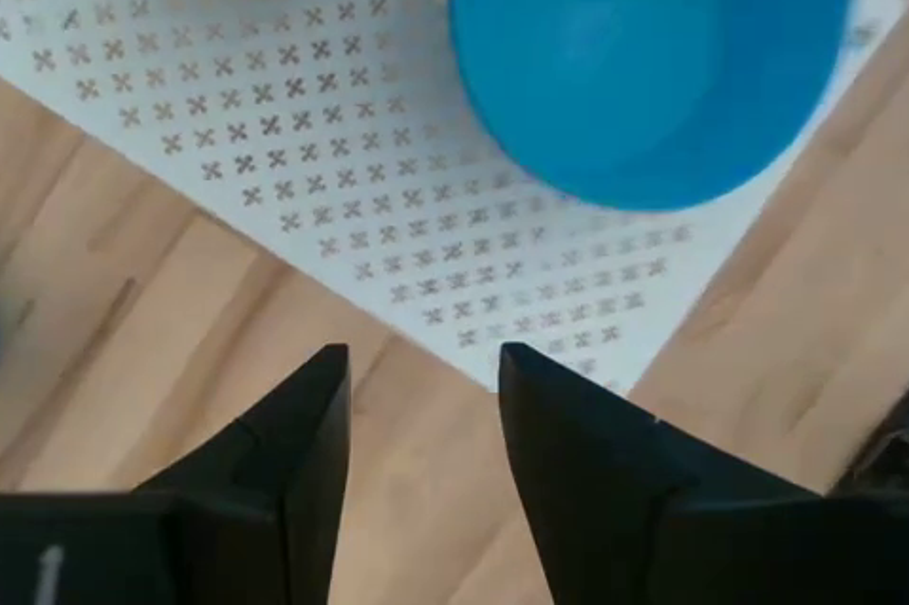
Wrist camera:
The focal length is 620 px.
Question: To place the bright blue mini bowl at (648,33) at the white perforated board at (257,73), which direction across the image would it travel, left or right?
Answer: left

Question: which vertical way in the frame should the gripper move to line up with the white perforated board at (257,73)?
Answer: up

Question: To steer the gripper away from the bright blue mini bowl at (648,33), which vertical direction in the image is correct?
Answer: down

